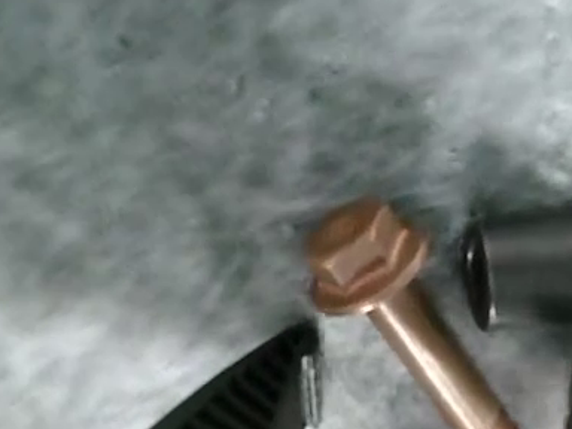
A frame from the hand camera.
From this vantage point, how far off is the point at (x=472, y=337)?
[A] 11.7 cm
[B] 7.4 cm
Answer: [A]
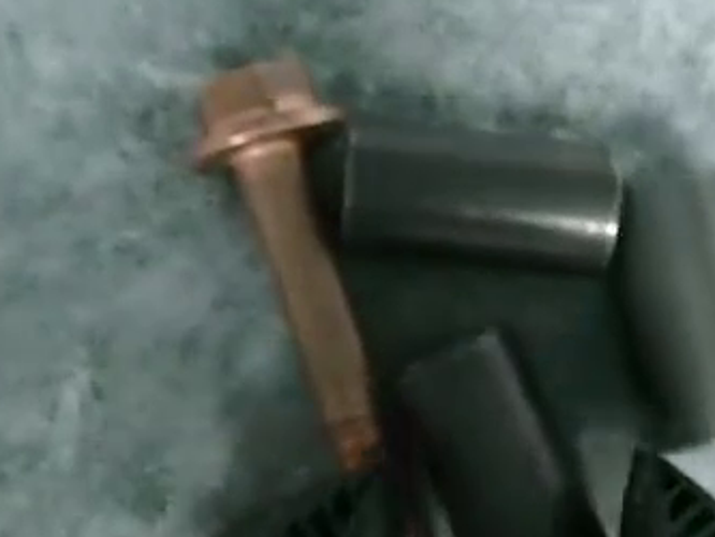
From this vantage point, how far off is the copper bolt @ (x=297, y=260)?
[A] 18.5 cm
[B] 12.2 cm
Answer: [B]
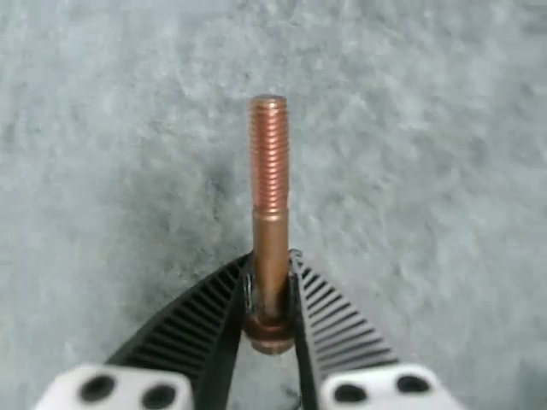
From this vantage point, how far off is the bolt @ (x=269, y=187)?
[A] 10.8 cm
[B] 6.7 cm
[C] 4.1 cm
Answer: [A]
